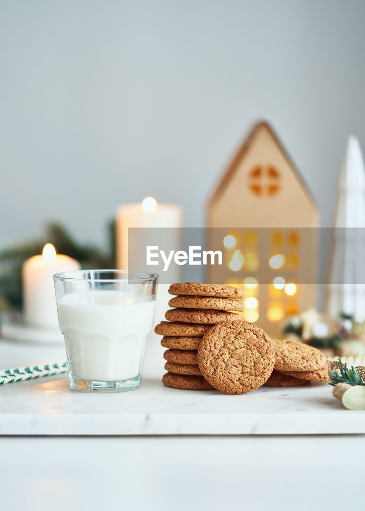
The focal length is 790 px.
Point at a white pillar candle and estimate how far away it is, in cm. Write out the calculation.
Location: (151, 221)
Edge pixels: (144, 200), (163, 320)
Apparent span = sqrt((163 - 144)^2 + (320 - 200)^2) = 121 px
Physical span ≈ 14.0 cm
Depth = focal length * physical span / apparent span = 790 * 14.0 / 121 = 91.4 cm
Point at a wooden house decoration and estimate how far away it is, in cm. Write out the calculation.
Location: (264, 231)
Edge pixels: (255, 125), (276, 329)
Apparent span = sqrt((276 - 255)^2 + (329 - 125)^2) = 205 px
Physical span ≈ 25.9 cm
Depth = focal length * physical span / apparent span = 790 * 25.9 / 205 = 99.8 cm
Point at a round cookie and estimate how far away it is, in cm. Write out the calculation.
Location: (235, 357)
Edge pixels: (198, 355), (274, 359)
Apparent span = sqrt((274 - 198)^2 + (359 - 355)^2) = 76 px
Physical span ≈ 5.6 cm
Depth = focal length * physical span / apparent span = 790 * 5.6 / 76 = 58.2 cm
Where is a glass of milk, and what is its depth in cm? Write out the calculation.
Location: (106, 326)
Edge pixels: (104, 389), (107, 270)
Apparent span = sqrt((107 - 104)^2 + (389 - 270)^2) = 119 px
Physical span ≈ 9.0 cm
Depth = focal length * physical span / apparent span = 790 * 9.0 / 119 = 59.7 cm
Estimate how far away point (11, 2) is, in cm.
112.2
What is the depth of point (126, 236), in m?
0.898
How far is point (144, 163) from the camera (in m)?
1.152
